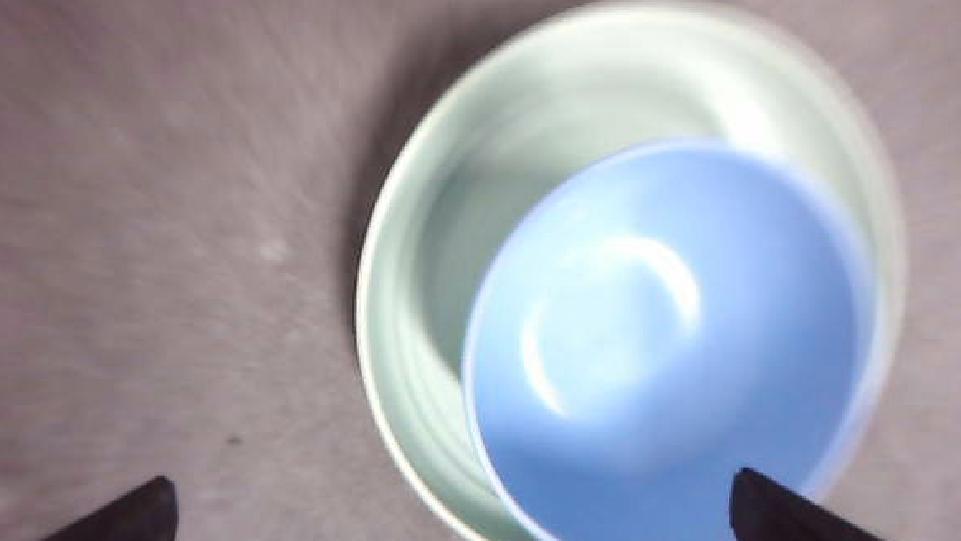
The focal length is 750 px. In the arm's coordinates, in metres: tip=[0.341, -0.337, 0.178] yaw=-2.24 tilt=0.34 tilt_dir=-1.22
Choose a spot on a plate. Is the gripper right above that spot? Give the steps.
Plate: at (463, 199)
Spot straight below the gripper: (390, 372)
Error right in the picture ≈ 0.028 m
Error up in the picture ≈ 0.060 m
Picture right, in the arm's axes = (cos(yaw), sin(yaw)) = (cos(-2.24), sin(-2.24)) = (-0.620, -0.784)
Picture up, in the arm's axes = (-sin(yaw), cos(yaw)) = (0.784, -0.620)
Move = error right × picture right + error up × picture up = 0.028 × (-0.620, -0.784) + 0.060 × (0.784, -0.620) = (0.030, -0.059) m
Goal = tip + move = (0.341, -0.337) + (0.030, -0.059) = (0.371, -0.396) m
Distance to move = √(0.030² + (-0.059)²) = 0.066 m
Lined up (within 0.02 m)? 0.066 ≥ 0.02, so no
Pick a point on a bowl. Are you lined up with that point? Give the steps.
Bowl: at (660, 361)
Spot straight below the gripper: (390, 372)
Error right in the picture ≈ 0.102 m
Error up in the picture ≈ -0.001 m
Picture right, in the arm's axes = (cos(yaw), sin(yaw)) = (cos(-2.24), sin(-2.24)) = (-0.620, -0.784)
Picture up, in the arm's axes = (-sin(yaw), cos(yaw)) = (0.784, -0.620)
Move = error right × picture right + error up × picture up = 0.102 × (-0.620, -0.784) + (-0.001) × (0.784, -0.620) = (-0.064, -0.079) m
Goal = tip + move = (0.341, -0.337) + (-0.064, -0.079) = (0.277, -0.416) m
Distance to move = √((-0.064)² + (-0.079)²) = 0.102 m
Lined up (within 0.02 m)? 0.102 ≥ 0.02, so no
